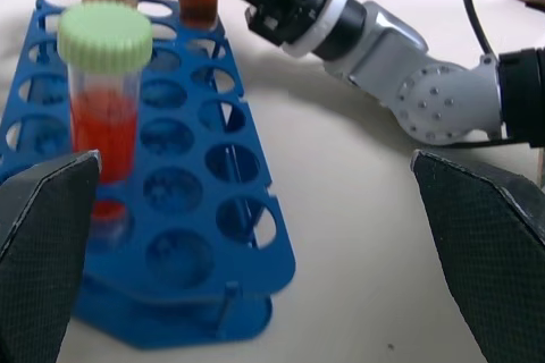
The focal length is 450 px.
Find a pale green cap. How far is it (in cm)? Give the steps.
Location: (106, 38)
Endpoints: (58, 38), (151, 38)
Apparent size = 151 - 58 = 93 px
Real size ≈ 3.1 cm
Distance = focal length * real size / apparent size = 450 * 3.1 / 93 = 15.0 cm
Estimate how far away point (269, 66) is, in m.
0.364
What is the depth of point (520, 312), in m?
0.066
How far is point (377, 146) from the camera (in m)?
0.316
